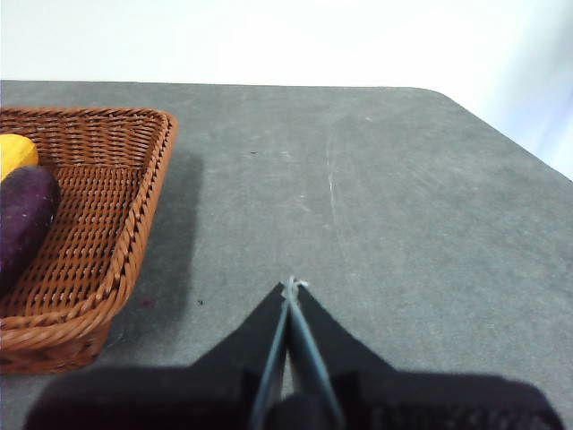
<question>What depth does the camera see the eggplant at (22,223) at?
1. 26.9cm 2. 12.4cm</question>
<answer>1. 26.9cm</answer>
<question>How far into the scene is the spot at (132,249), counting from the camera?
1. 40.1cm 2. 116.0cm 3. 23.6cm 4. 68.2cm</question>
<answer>3. 23.6cm</answer>
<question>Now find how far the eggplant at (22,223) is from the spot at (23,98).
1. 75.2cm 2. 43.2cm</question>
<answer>2. 43.2cm</answer>
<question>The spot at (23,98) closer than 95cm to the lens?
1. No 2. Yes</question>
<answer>2. Yes</answer>
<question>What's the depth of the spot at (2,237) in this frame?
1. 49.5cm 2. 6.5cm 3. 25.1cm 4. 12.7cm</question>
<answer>3. 25.1cm</answer>
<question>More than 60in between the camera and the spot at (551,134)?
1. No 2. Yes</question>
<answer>1. No</answer>
